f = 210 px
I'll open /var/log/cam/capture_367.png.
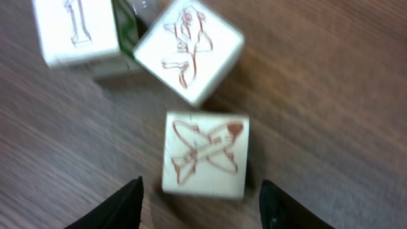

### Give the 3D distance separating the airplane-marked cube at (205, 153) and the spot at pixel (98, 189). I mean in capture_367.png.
2.7 in

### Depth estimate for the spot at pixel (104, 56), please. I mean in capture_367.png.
It's about 3.1 in away.

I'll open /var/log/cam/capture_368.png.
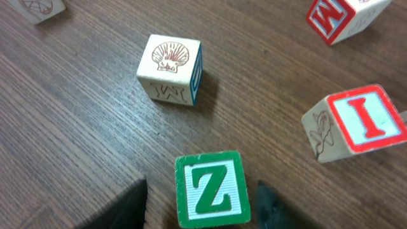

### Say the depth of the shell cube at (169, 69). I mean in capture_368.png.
Roughly 4.4 in from the viewpoint.

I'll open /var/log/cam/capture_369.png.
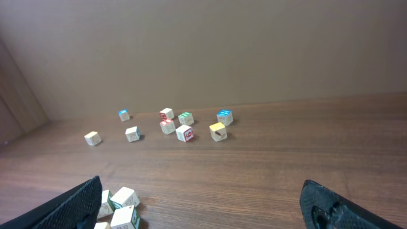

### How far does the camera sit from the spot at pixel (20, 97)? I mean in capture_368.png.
Roughly 5.7 in.

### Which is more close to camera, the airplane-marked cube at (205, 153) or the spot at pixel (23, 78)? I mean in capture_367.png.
The airplane-marked cube at (205, 153) is nearer the lens.

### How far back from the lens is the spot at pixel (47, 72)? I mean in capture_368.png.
6.0 in from the camera.

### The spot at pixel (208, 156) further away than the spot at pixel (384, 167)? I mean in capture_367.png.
no

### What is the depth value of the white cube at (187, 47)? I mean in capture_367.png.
Somewhere near 2.9 in.

